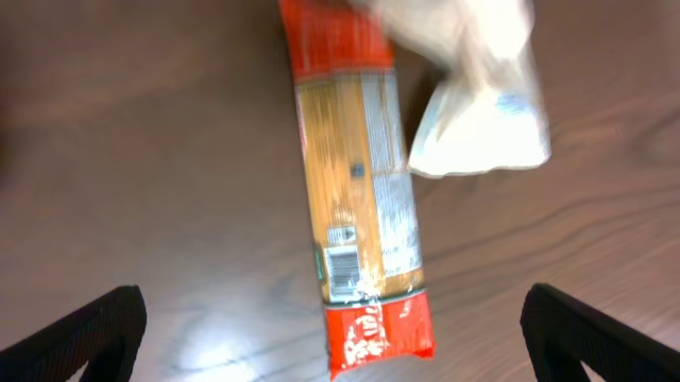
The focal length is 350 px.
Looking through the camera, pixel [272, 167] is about 29.5 centimetres away.
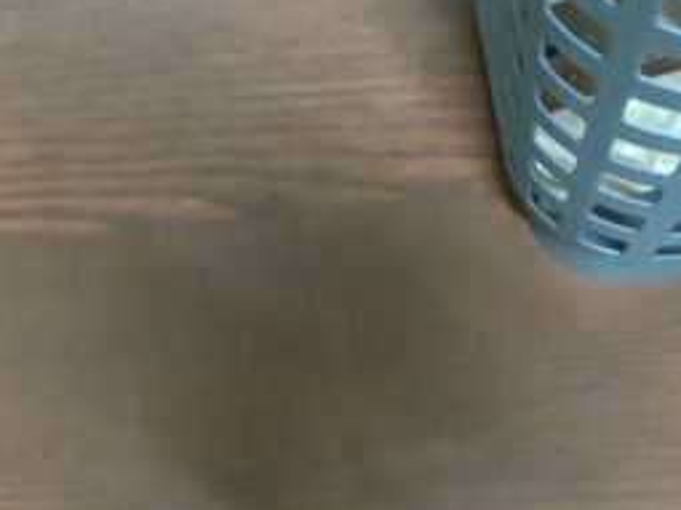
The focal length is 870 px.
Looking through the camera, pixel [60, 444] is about 35.3 centimetres away.
